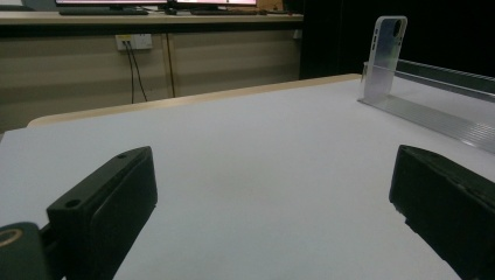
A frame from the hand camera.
Q: Can u tell how long the phone at 390,25 is
1: 23.4 in 2: 47.9 in 3: 11.4 in 4: 5.6 in
A: 4
Q: the depth at the phone at 390,25?
1: 7.7 in 2: 16.7 in
A: 2
Q: What's the 3D distance the wall socket at 139,40 to the phone at 390,25?
1: 47.5 in 2: 72.7 in
A: 1
